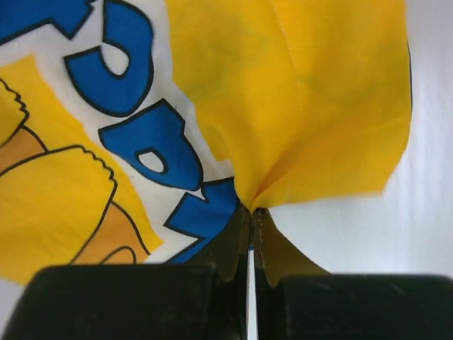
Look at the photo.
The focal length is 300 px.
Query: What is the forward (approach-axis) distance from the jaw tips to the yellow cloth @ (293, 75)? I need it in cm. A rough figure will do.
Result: about 3cm
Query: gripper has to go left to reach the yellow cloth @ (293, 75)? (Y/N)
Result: N
